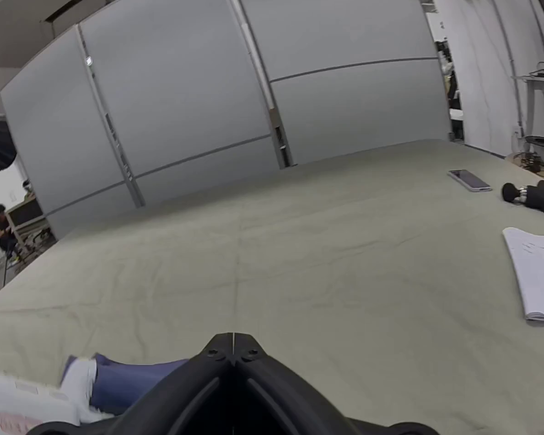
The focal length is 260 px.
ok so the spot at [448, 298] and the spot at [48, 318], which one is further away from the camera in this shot spot at [48, 318]
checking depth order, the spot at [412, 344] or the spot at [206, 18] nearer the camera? spot at [412, 344]
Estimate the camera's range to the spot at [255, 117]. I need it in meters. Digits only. 1.5
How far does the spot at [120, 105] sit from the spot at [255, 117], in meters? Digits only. 0.9
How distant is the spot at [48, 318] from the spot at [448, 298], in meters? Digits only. 0.8
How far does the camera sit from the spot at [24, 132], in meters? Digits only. 1.3
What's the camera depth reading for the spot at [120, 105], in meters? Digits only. 1.4
